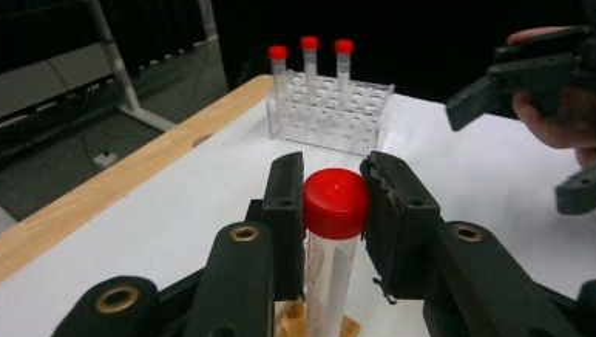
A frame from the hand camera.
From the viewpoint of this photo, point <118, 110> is 185.6 cm away.
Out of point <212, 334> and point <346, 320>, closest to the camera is point <212, 334>.
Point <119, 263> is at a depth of 33.1 cm.
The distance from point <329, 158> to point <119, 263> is 26.9 cm.
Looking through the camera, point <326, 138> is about 45.3 cm away.
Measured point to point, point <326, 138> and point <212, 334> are 41.4 cm apart.
